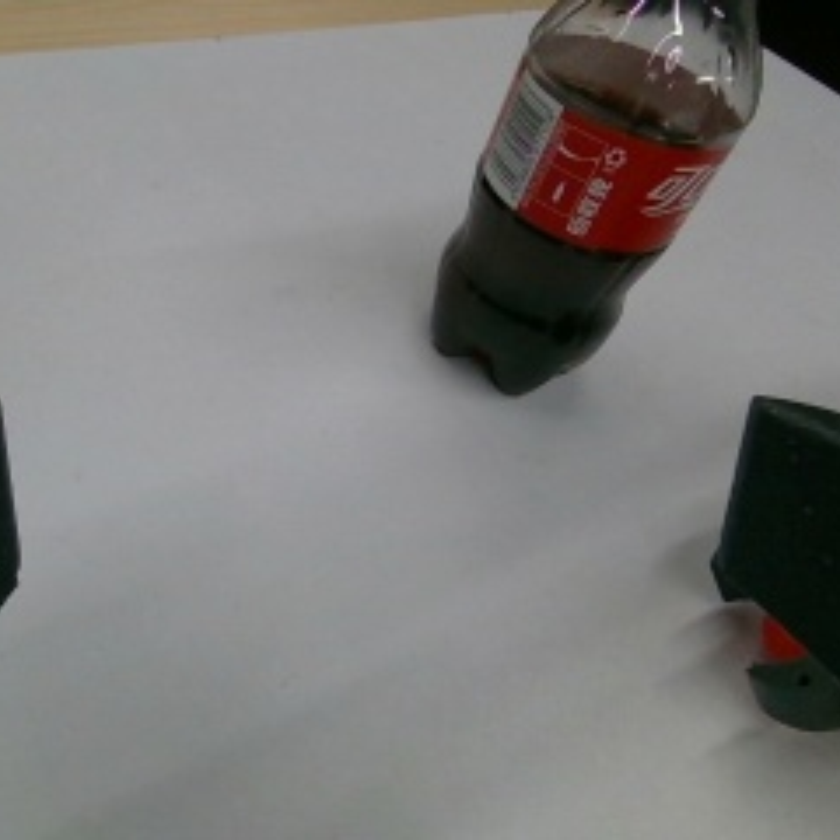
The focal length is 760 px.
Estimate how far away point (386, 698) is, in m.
0.185
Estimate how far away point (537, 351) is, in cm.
24.3
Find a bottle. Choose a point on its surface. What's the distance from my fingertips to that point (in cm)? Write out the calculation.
Where the fingertips would meet: pixel (386, 434), depth ≈ 11.2 cm
Bottle: pixel (631, 103), depth ≈ 18.7 cm
Forward = object depth - fingertip depth = 18.7 - 11.2 = 7.5 cm
Right of the fingertips ≈ 6.8 cm
Down from the fingertips ≈ -8.1 cm
Straight-line distance = sqrt(forward^2 + right^2 + down^2) = sqrt(7.5^2 + 6.8^2 + (-8.1)^2) = 13.0 cm
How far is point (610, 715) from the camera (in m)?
0.194
